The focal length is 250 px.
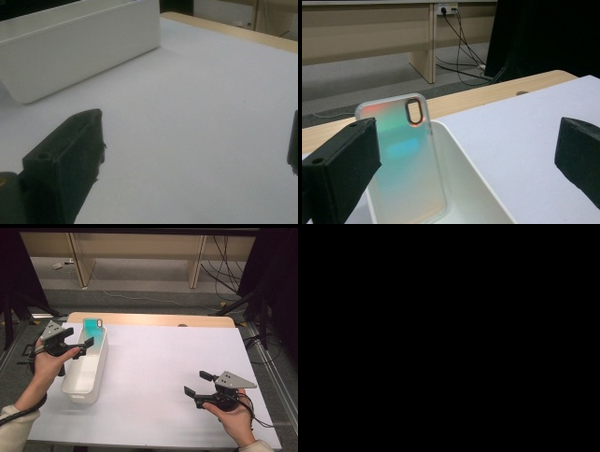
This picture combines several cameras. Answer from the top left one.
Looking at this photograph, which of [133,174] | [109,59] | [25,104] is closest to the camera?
[133,174]

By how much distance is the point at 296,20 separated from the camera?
2.068 metres

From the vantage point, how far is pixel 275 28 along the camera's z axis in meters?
1.867

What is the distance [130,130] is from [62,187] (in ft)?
0.747

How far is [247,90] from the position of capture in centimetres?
32.5

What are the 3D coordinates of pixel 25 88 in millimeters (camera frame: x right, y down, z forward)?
(-164, -32, 348)

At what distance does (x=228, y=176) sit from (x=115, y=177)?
0.108 meters

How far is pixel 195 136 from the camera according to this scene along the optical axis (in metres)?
0.273

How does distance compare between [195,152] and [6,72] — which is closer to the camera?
[195,152]

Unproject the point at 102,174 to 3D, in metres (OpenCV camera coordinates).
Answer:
(-0.045, 0.061, 0.251)

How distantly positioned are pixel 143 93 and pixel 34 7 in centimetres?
52.3

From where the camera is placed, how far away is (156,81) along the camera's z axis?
1.220 ft

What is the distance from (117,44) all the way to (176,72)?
4.13 inches

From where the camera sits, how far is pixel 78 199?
3.00 inches

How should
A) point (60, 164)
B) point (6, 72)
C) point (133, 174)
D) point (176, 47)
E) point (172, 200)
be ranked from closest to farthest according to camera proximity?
point (60, 164)
point (172, 200)
point (133, 174)
point (6, 72)
point (176, 47)

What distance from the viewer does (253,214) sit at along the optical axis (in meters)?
0.195

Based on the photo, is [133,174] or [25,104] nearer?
[133,174]

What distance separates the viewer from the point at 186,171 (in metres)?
0.238

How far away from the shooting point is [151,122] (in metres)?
0.301

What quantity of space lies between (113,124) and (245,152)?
0.156m

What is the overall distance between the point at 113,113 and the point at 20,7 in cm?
53.0

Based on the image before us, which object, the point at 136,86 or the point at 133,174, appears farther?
the point at 136,86

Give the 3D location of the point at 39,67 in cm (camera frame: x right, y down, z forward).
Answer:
(-14.5, -6.0, 34.5)
